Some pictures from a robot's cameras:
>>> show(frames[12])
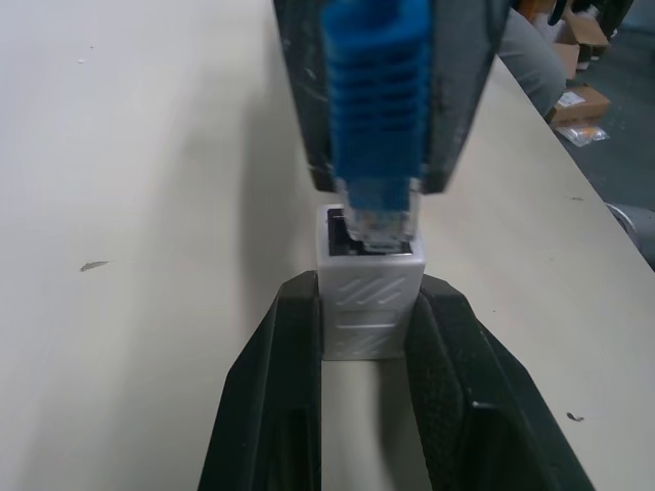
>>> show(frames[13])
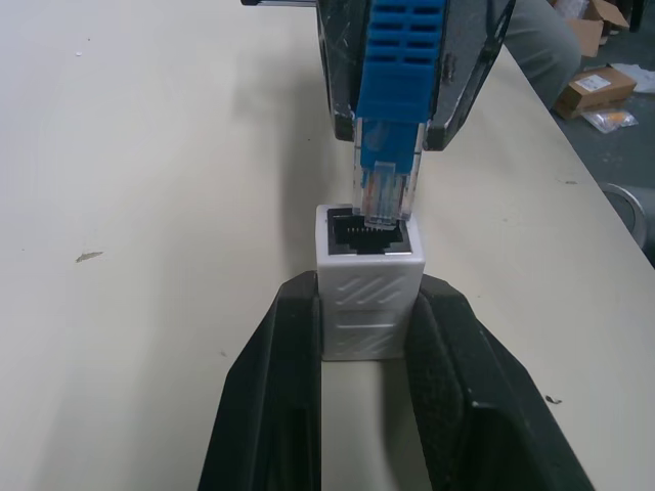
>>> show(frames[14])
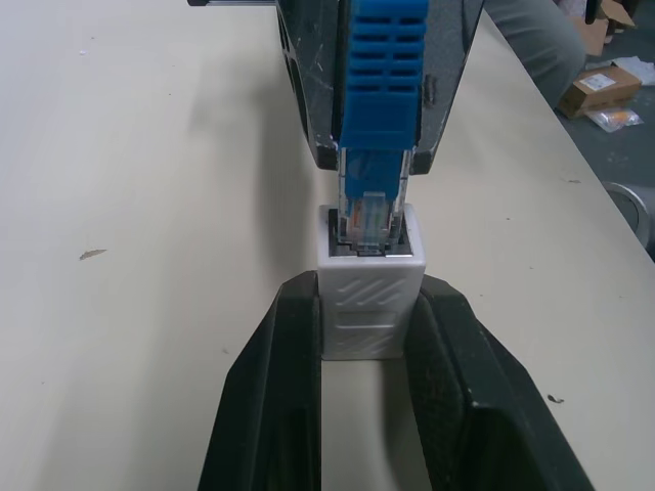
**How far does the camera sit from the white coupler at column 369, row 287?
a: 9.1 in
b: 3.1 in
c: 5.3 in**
b

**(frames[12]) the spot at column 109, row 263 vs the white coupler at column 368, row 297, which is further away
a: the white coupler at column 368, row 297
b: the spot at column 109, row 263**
b

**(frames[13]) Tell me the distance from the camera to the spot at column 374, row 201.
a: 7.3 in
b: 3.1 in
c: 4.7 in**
b

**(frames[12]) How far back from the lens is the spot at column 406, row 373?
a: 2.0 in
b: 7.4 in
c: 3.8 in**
c

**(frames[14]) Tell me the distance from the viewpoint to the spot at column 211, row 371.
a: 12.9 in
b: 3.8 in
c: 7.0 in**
b

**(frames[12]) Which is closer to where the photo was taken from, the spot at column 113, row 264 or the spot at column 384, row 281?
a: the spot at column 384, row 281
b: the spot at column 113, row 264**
a

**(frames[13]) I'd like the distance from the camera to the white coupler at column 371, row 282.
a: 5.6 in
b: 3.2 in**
b

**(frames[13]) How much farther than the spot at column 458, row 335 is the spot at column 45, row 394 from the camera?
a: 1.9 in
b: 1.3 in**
b

